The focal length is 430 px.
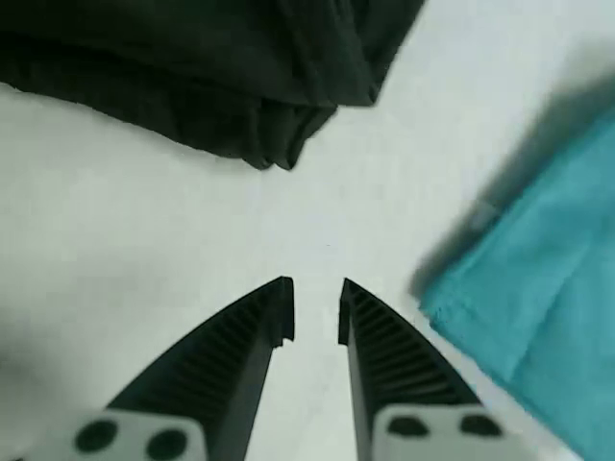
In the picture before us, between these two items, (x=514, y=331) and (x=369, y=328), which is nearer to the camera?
(x=369, y=328)

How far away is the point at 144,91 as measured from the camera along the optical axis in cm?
17.3

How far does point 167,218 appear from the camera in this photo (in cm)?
18.7

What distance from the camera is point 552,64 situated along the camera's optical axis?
200 mm

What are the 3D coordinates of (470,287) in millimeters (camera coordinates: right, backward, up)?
(69, -196, -26)

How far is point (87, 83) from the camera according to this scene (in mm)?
170

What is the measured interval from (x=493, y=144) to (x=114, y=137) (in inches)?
6.56

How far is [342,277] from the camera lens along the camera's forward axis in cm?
20.3

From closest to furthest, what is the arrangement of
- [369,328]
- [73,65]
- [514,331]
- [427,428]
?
[427,428] → [369,328] → [73,65] → [514,331]

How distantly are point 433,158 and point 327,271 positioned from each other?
0.235 feet

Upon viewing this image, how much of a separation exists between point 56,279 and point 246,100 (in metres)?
0.111

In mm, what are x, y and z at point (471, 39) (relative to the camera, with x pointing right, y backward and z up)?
(69, -193, 85)

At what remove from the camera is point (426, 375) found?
0.299ft

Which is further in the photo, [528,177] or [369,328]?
[528,177]

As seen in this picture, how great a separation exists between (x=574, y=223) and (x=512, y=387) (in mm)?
81

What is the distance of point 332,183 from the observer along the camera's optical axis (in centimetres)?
19.4

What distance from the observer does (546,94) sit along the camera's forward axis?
20.2 cm

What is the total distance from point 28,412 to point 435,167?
21.5 centimetres

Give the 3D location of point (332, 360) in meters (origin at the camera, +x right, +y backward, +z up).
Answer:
(0.008, -0.211, -0.063)

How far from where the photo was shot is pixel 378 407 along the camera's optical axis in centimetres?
8.2

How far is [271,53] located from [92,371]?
15.8 cm

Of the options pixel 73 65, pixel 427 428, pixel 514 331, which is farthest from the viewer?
pixel 514 331

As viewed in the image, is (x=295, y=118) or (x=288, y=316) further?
(x=295, y=118)
